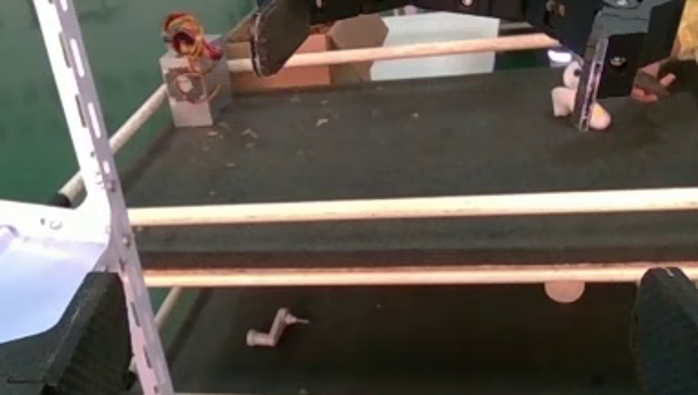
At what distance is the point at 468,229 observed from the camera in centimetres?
122.6

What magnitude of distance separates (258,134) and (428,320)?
0.560m

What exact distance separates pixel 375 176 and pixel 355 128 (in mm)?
219

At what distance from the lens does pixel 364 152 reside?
58.72 inches

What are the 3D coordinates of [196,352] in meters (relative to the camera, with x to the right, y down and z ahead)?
(-0.329, 0.334, 1.688)

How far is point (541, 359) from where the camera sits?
1.655 meters

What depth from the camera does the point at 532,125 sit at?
60.55 inches

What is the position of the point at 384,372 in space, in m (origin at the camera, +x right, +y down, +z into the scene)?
(0.073, 0.362, 1.628)

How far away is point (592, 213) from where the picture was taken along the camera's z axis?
48.54 inches

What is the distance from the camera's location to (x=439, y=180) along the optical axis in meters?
1.365

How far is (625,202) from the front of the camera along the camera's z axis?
1.177 m

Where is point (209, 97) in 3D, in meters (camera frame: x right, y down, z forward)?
(-0.298, -0.210, 1.707)

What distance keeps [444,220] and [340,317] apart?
60.7cm

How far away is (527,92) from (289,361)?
2.474 ft

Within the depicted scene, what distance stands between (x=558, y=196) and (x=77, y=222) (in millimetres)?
756

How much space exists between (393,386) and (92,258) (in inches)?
41.14

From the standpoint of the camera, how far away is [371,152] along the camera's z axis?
4.887ft

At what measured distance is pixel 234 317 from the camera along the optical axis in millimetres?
1782
